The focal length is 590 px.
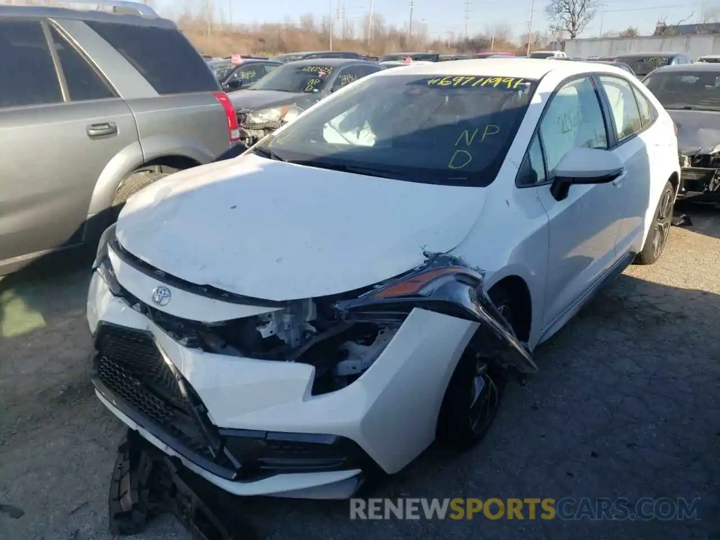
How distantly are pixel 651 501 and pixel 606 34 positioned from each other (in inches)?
2462

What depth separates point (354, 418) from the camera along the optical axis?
1979 mm

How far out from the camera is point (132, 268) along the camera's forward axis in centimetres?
234

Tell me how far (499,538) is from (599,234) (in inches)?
75.4

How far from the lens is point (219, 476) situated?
6.73 ft

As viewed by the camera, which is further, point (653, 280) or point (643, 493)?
point (653, 280)

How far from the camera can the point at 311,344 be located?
2.12 metres

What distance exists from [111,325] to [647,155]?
3.63 metres

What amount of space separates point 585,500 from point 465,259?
3.82 feet

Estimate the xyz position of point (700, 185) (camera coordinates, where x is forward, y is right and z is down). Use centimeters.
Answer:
(617, 353, -87)

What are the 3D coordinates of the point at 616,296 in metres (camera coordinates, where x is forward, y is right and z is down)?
(4.46, 1.93, 0.20)

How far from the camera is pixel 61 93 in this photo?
3.96 m

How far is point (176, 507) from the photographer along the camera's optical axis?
7.33ft

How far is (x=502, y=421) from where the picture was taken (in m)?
2.98

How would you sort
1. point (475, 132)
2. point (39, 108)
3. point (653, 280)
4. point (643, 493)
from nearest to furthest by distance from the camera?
point (643, 493)
point (475, 132)
point (39, 108)
point (653, 280)

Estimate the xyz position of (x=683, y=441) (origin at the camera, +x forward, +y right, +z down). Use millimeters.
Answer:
(2877, 1564, 832)

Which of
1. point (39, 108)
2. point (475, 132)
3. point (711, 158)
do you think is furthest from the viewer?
point (711, 158)

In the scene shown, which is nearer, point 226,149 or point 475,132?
point 475,132

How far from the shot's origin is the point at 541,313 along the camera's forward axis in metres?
2.98

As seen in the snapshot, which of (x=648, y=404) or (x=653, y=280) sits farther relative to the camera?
(x=653, y=280)

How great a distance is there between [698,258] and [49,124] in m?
5.26

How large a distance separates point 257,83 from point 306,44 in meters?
51.4

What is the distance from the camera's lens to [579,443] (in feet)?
9.34
